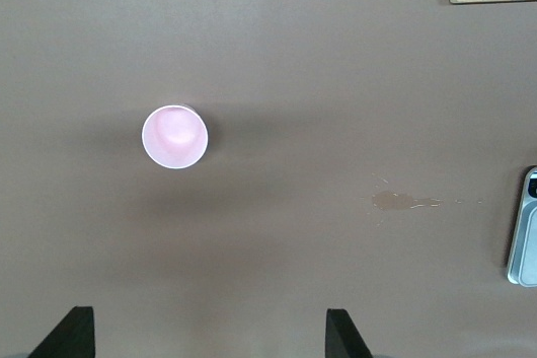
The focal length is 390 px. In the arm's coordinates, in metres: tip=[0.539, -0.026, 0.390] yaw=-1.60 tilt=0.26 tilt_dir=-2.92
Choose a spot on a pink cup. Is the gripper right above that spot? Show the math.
Pink cup: pixel (174, 131)
Going straight down, the gripper lands at: (210, 118)
Gap right in the image ~ -0.048 m
Gap up in the image ~ -0.014 m
Image right, in the arm's axes = (cos(yaw), sin(yaw)) = (cos(-1.60), sin(-1.60)) = (-0.029, -1.000)
Image up, in the arm's axes = (-sin(yaw), cos(yaw)) = (1.000, -0.029)
Move = gap right * image right + gap up * image up = -0.048 * (-0.029, -1.000) + (-0.014) * (1.000, -0.029) = (-0.013, 0.048) m
New position = tip + move = (0.539, -0.026) + (-0.013, 0.048) = (0.526, 0.022) m
Distance to move = sqrt((-0.013)**2 + 0.048**2) = 0.050 m
Lined up (within 0.02 m)? 0.050 >= 0.02, so no
